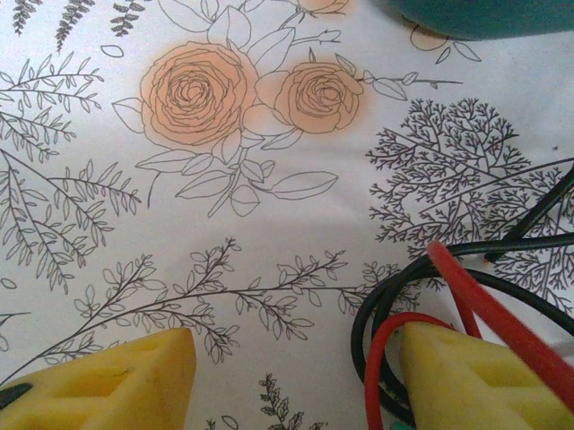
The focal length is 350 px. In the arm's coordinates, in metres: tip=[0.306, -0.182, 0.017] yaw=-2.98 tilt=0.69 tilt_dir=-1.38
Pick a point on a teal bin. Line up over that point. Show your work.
Teal bin: pixel (471, 20)
Going straight down, the gripper lands at: (297, 341)
Offset right in the image ~ 0.053 m
Offset up in the image ~ 0.089 m
Image right, in the arm's axes = (cos(yaw), sin(yaw)) = (cos(-2.98), sin(-2.98)) = (-0.987, -0.161)
Image up, in the arm's axes = (-sin(yaw), cos(yaw)) = (0.161, -0.987)
Move = offset right * image right + offset up * image up = 0.053 * (-0.987, -0.161) + 0.089 * (0.161, -0.987) = (-0.038, -0.096) m
Target = tip + move = (0.306, -0.182) + (-0.038, -0.096) = (0.268, -0.278) m
Distance to move = sqrt((-0.038)**2 + (-0.096)**2) = 0.103 m
Lined up before moving (within 0.02 m)? 0.103 >= 0.02, so no
